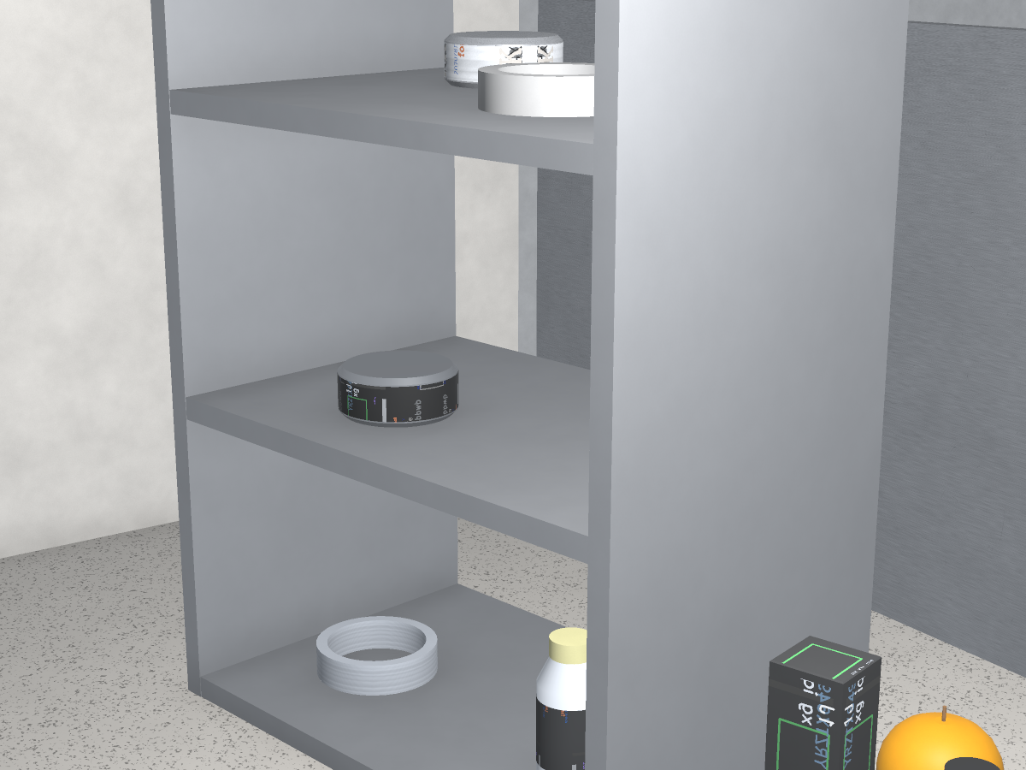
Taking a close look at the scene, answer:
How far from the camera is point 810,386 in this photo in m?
1.06

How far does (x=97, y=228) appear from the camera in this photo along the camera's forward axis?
61.50 inches

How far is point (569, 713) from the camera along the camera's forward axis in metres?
1.10

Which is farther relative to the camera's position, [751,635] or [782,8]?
[751,635]

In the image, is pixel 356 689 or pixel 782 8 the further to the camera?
pixel 356 689

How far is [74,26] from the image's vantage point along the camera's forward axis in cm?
150.8

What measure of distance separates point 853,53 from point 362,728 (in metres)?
0.58

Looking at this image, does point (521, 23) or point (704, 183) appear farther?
point (521, 23)

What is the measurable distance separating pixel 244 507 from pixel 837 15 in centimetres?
58.3

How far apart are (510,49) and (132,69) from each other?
515 millimetres

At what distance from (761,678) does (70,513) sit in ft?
2.58

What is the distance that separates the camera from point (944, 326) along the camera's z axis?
4.640 feet

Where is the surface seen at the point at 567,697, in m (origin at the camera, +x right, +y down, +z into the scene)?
(0.035, 0.203, 1.102)

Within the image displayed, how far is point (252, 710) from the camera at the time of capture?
4.105 ft

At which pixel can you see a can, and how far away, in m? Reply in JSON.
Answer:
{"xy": [398, 388], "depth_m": 1.152}

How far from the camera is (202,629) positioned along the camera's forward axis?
128.8cm

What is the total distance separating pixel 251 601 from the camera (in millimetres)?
1317

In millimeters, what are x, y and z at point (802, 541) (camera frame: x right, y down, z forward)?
(185, 100, 1086)
